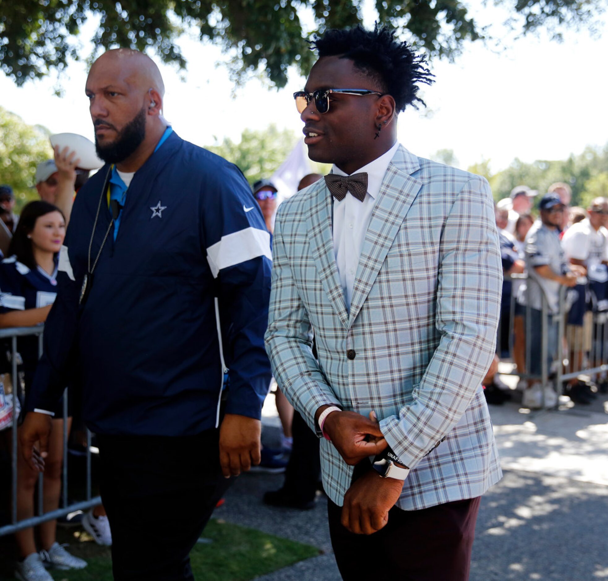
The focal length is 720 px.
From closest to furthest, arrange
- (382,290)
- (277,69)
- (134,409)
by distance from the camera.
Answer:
(382,290) → (134,409) → (277,69)

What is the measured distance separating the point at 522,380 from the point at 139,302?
8189 mm

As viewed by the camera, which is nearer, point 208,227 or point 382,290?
point 382,290

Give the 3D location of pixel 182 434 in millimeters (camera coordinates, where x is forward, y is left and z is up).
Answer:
(2568, 434, -514)

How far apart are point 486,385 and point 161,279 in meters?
6.92

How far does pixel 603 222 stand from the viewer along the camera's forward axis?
930 centimetres

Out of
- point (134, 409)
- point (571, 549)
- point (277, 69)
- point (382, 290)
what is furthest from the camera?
point (277, 69)

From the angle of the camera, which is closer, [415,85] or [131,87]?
[415,85]

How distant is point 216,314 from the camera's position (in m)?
2.69

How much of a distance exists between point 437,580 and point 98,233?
171 centimetres

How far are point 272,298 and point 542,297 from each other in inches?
261

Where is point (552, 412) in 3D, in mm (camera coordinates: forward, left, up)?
(8148, -2818, -1378)

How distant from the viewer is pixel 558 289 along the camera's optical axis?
27.6 feet

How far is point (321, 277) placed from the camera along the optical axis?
218 cm

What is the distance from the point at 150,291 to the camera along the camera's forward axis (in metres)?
2.57

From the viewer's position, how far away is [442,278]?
2.00m

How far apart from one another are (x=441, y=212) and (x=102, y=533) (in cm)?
345

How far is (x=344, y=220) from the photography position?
7.27 ft

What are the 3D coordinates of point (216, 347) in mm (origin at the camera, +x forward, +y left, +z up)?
(2672, 324, -212)

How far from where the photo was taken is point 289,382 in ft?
7.22

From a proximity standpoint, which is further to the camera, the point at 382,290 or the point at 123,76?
the point at 123,76

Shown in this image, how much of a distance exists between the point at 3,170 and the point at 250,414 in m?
41.2

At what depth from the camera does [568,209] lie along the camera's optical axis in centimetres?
957
